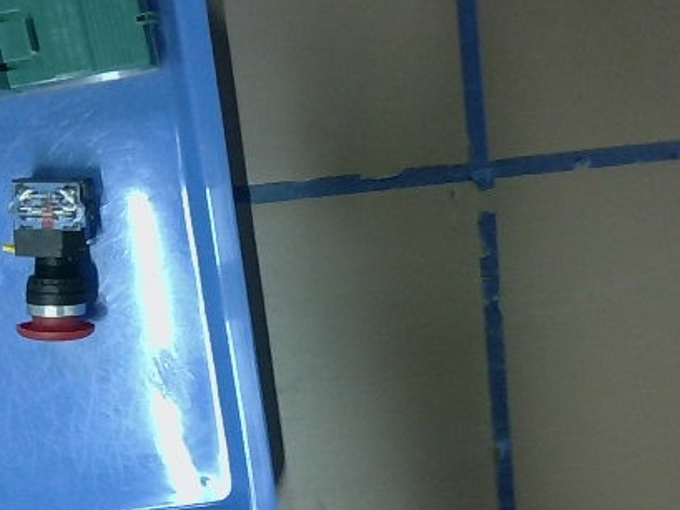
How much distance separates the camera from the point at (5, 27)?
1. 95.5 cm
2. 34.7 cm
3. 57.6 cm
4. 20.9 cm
2. 34.7 cm

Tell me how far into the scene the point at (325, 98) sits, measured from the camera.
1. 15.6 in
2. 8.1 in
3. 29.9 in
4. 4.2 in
1. 15.6 in

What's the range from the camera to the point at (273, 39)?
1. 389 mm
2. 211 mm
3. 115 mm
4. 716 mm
1. 389 mm

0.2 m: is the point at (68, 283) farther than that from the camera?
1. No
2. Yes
2. Yes

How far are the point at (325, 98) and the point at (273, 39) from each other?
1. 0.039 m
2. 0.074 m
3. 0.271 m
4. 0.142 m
1. 0.039 m

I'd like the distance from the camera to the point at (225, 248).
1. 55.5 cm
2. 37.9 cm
2. 37.9 cm

